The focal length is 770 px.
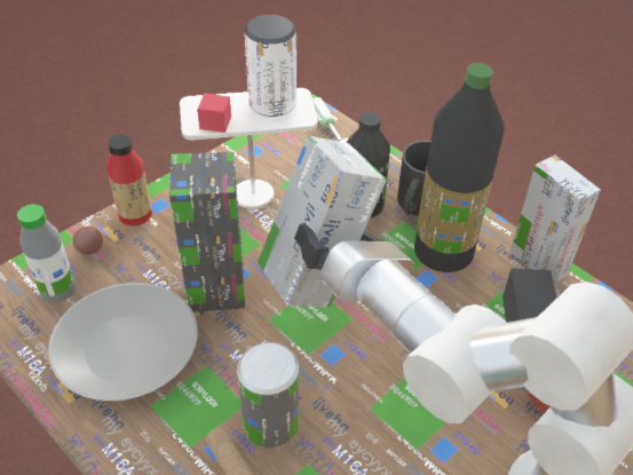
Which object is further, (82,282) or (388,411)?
(82,282)

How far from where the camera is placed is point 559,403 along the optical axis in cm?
66.7

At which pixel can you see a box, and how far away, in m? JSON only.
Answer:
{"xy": [207, 229], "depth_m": 0.914}

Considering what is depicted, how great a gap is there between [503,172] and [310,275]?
1.804m

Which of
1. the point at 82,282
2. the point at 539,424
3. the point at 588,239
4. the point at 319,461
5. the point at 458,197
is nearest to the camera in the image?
the point at 539,424

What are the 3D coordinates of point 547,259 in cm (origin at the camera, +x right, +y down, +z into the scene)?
(31.9, 3.0, 103.9)

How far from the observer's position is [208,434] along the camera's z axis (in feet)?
2.879

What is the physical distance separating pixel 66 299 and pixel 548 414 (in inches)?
25.34

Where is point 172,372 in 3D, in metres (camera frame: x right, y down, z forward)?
(-0.173, 0.162, 0.936)

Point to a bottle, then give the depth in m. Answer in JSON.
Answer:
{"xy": [128, 182], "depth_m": 1.071}

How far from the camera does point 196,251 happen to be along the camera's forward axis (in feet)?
3.081

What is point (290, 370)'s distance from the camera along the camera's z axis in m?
0.820

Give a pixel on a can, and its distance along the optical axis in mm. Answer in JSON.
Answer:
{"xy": [269, 394], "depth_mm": 804}

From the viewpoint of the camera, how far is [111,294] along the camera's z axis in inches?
40.10

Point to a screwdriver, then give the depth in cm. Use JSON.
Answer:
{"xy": [325, 117], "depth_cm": 128.0}

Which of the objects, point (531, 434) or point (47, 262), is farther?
point (47, 262)

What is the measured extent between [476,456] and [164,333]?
0.418 m

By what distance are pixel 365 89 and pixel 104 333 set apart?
2.037 metres

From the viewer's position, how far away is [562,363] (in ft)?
2.086

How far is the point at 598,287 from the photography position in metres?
0.677

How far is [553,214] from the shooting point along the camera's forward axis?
0.992 metres
